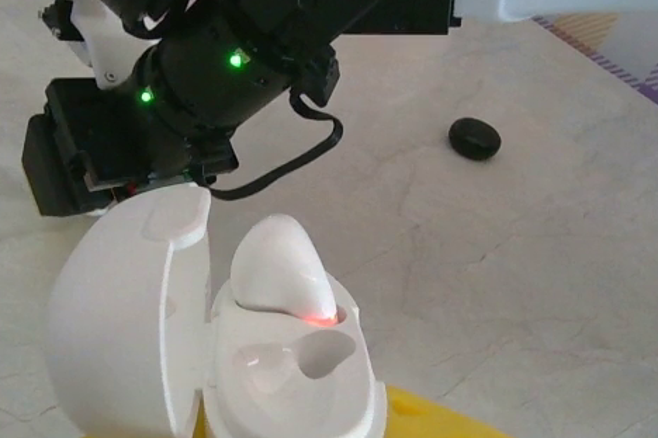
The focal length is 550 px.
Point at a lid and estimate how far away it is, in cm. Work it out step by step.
Location: (130, 299)
Opposite edges: (50, 308), (205, 319)
Size in the image = sqrt((205 - 50)**2 + (319 - 308)**2) = 155 px
Actual size ~ 1.9 cm
Distance = focal length * actual size / size in the image = 550 * 1.9 / 155 = 6.7 cm
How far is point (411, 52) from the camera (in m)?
0.66
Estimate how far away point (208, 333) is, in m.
0.07
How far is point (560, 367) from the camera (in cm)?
35.9
